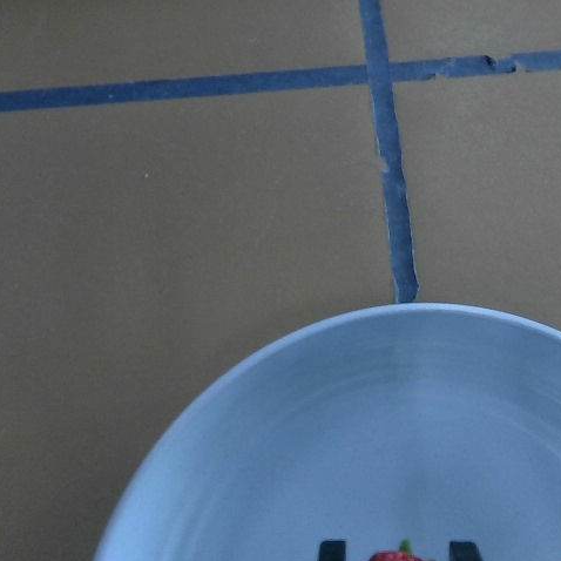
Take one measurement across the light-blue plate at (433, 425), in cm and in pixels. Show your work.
True size ≈ 7.7 cm
Edges: (411, 305), (411, 538)
Size in the image = 538 - 305 = 233 px
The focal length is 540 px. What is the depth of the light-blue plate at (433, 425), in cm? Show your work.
Distance from the camera = focal length * true size / size in the image = 540 * 7.7 / 233 = 17.8 cm
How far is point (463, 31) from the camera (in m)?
0.238
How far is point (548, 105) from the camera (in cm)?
22.8
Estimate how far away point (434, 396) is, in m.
0.191
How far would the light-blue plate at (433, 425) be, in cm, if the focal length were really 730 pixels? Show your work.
Distance from the camera = focal length * true size / size in the image = 730 * 7.7 / 233 = 24.1 cm
